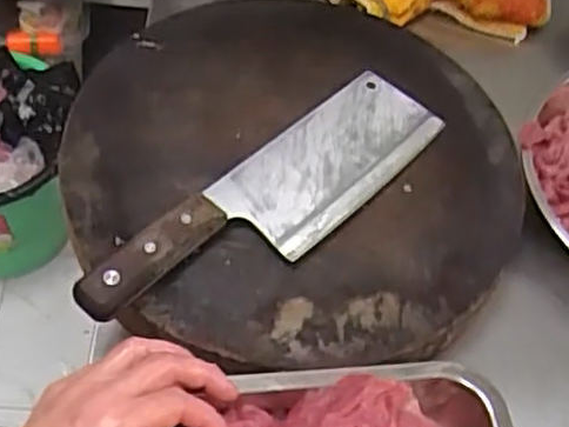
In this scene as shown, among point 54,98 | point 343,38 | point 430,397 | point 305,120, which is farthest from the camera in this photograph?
point 54,98

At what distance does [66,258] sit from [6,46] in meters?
0.381

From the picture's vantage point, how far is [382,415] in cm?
46.0

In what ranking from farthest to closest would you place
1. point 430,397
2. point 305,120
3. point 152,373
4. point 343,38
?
point 343,38, point 305,120, point 430,397, point 152,373

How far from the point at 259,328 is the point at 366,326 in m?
0.069

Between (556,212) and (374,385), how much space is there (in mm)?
224

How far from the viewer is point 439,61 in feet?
2.137

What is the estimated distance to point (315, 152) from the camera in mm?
583

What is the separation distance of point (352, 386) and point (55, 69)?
3.269ft

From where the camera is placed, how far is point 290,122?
59.7cm

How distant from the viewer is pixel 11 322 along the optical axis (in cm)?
142.4

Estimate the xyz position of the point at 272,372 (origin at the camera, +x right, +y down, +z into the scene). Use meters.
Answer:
(-0.008, 0.097, 0.491)

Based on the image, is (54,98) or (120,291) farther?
(54,98)

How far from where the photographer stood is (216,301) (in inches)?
20.42

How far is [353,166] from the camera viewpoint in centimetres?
57.8

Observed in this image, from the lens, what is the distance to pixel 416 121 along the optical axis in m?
0.608

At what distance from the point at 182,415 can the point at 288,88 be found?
0.287 m

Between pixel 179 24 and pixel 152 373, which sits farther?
pixel 179 24

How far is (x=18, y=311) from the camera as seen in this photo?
1.413 m

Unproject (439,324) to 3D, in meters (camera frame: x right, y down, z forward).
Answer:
(0.099, 0.071, 0.521)

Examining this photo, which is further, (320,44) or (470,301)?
(320,44)

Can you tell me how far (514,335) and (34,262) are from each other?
3.359ft

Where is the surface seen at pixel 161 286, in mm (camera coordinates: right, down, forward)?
(-81, 48, 521)
